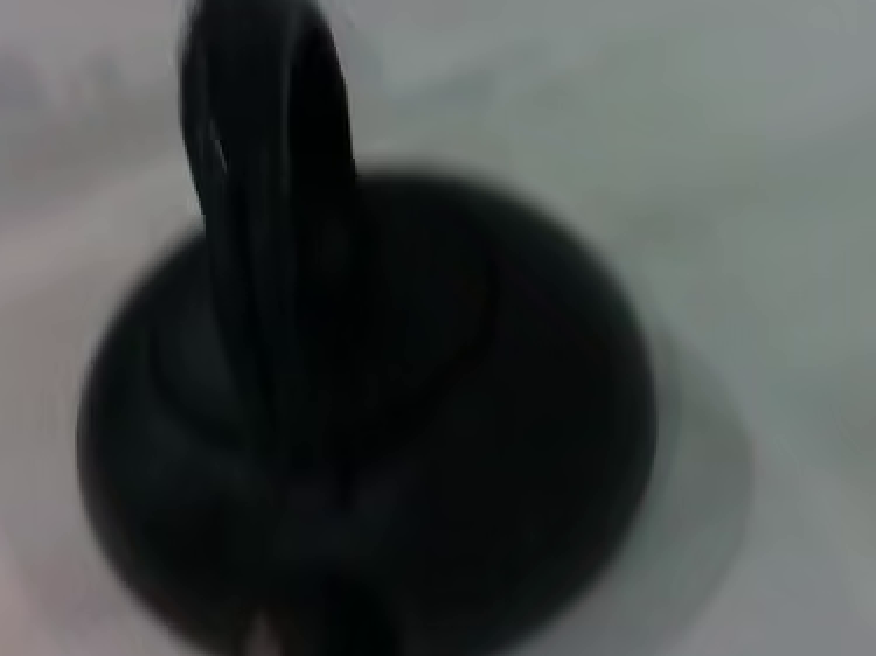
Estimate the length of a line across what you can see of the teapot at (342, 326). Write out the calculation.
True size ~ 11.6 cm
Endpoints: (85, 498), (525, 204)
Apparent size = sqrt((525 - 85)**2 + (498 - 204)**2) = 529 px
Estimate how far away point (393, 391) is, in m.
0.282
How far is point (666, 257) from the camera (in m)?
0.403
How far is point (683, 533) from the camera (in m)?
0.344
